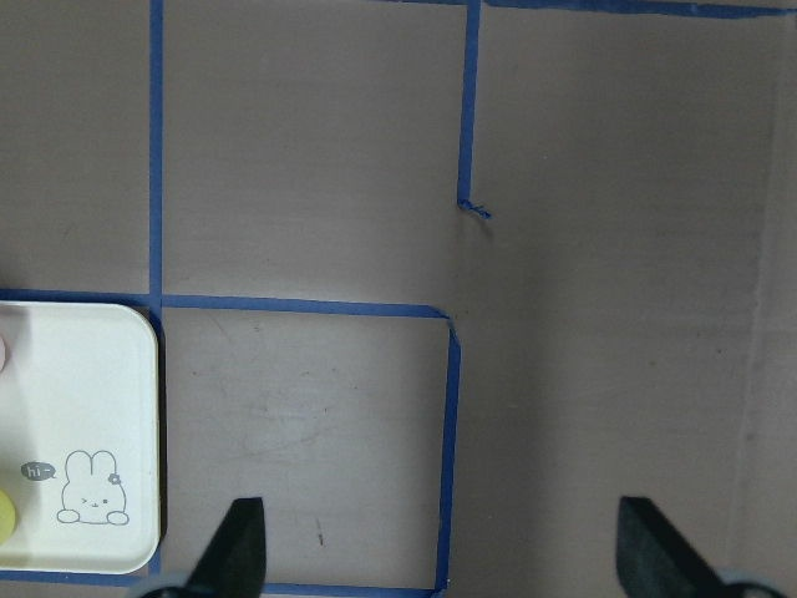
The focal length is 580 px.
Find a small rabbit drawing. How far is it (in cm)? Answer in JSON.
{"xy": [92, 495], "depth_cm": 47.6}
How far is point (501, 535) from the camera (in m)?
0.481
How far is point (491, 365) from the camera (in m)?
0.466
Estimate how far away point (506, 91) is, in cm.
44.5
